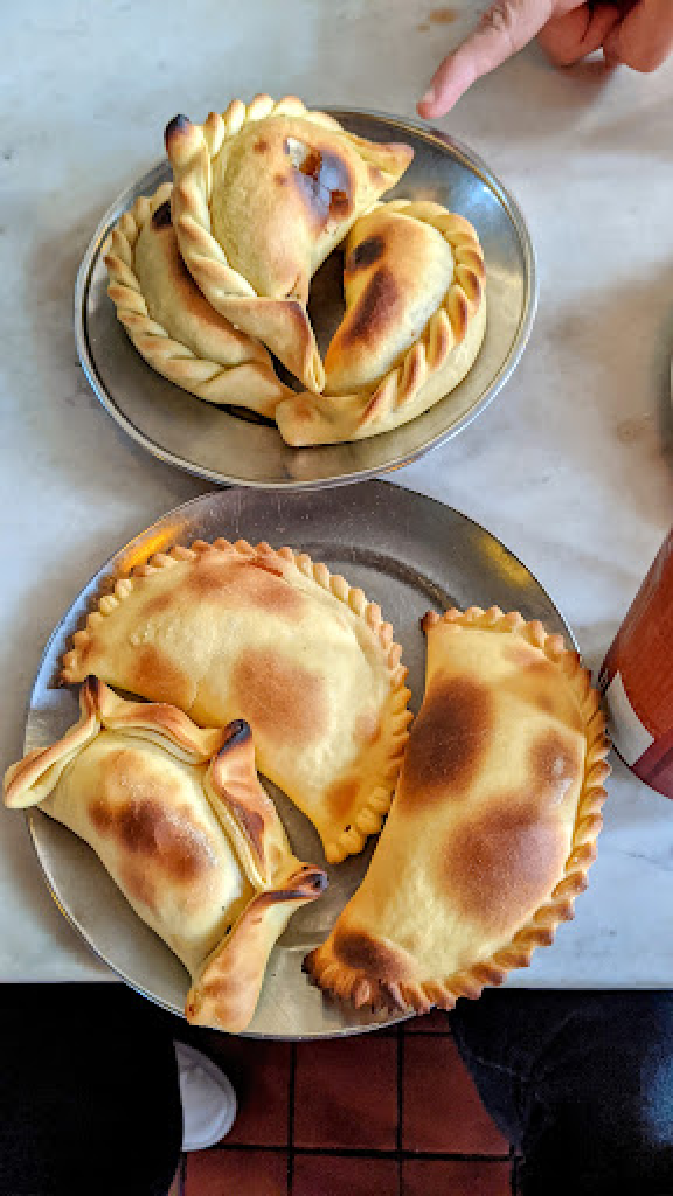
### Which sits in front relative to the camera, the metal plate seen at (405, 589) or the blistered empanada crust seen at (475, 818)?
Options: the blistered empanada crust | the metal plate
the blistered empanada crust

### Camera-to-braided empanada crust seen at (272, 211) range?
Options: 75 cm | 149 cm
75 cm

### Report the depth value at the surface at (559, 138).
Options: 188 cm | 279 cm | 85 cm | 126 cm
85 cm

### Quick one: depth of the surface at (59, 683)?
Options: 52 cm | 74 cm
74 cm

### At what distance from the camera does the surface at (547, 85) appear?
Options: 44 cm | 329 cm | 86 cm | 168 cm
86 cm

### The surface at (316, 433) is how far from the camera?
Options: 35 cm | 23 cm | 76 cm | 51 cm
76 cm

